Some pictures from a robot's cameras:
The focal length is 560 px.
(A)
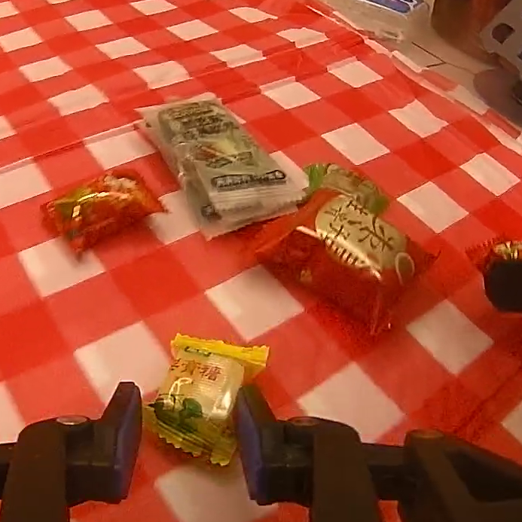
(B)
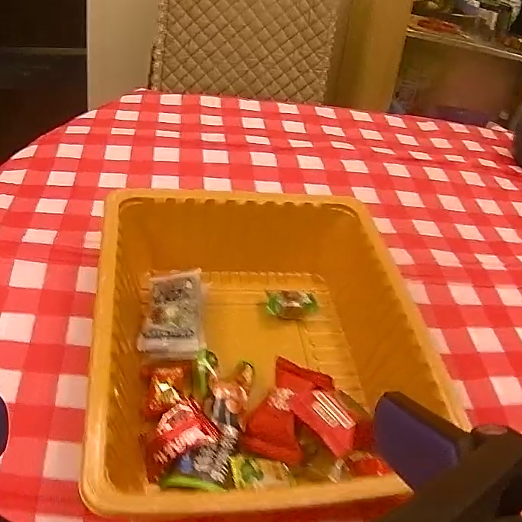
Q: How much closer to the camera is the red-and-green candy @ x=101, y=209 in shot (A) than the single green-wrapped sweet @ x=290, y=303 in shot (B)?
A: 21 centimetres.
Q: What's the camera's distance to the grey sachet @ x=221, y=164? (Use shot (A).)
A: 24 centimetres.
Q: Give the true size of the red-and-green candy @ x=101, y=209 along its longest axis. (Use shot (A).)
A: 4 centimetres.
